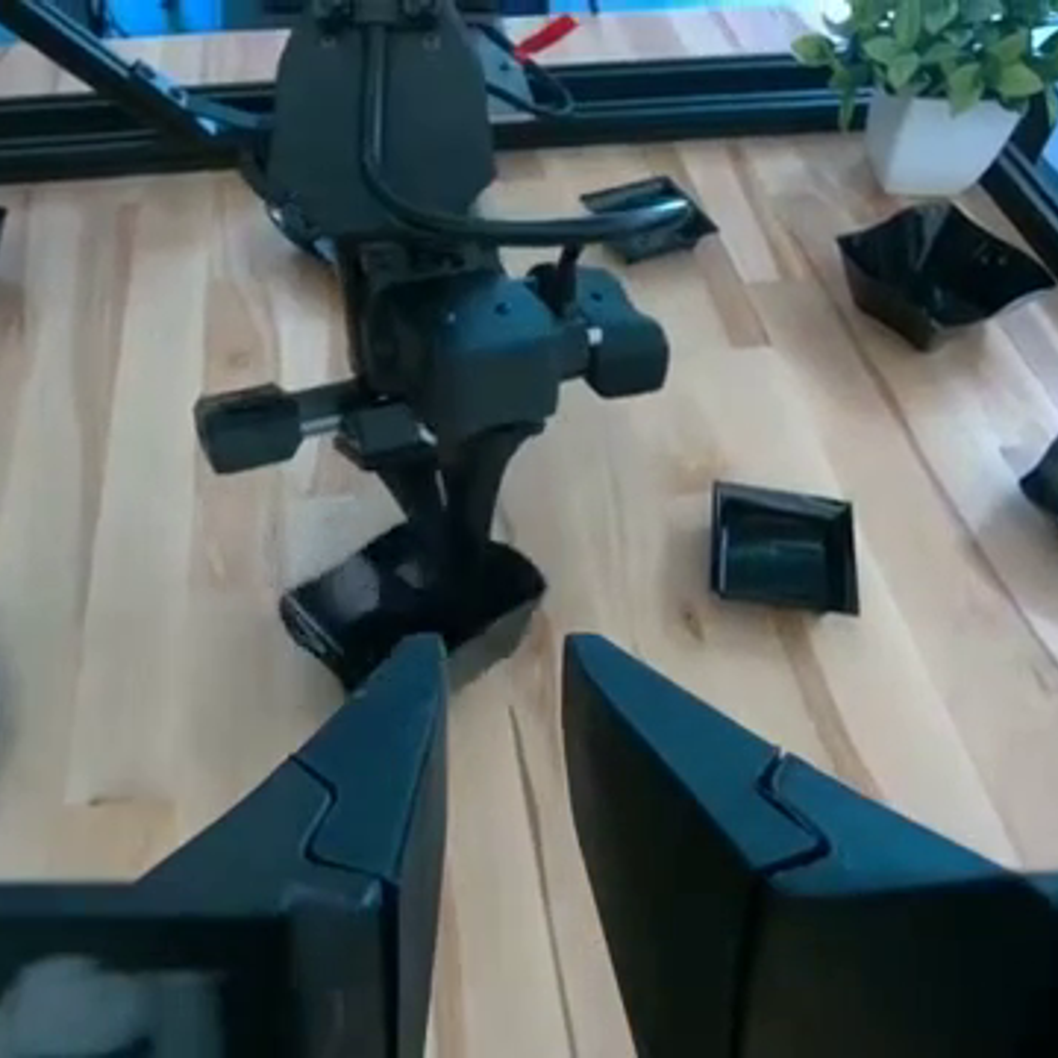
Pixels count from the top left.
Query: How wide should I open the fingers to get around the glossy black mini plate at pixel (938, 277)?
Result: 81 millimeters
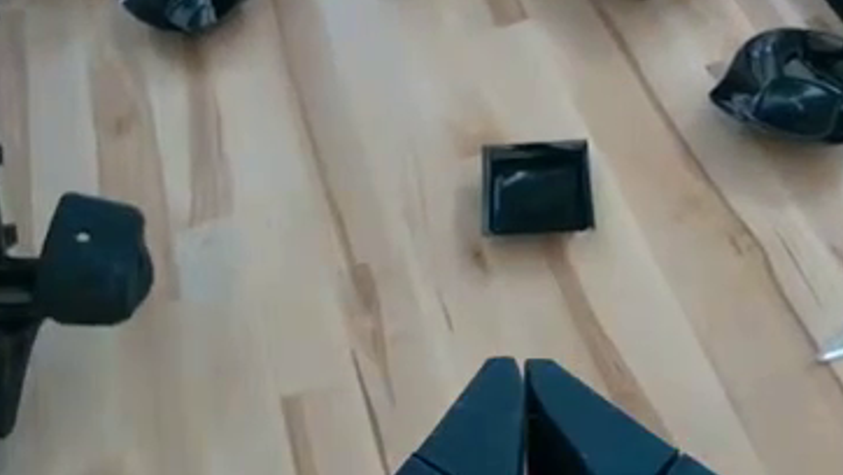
Query: How wide should I open the fingers to get around the square mini plate at pixel (539, 173)?
Result: 62 millimeters
